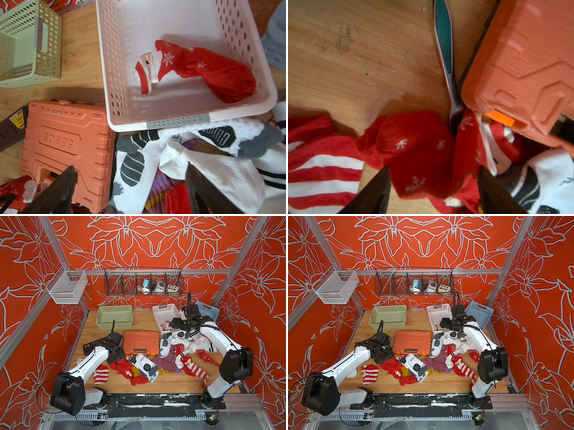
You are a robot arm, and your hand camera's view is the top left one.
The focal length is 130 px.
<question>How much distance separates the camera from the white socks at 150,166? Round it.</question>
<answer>approx. 0.23 metres</answer>
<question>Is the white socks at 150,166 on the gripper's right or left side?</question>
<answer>right</answer>
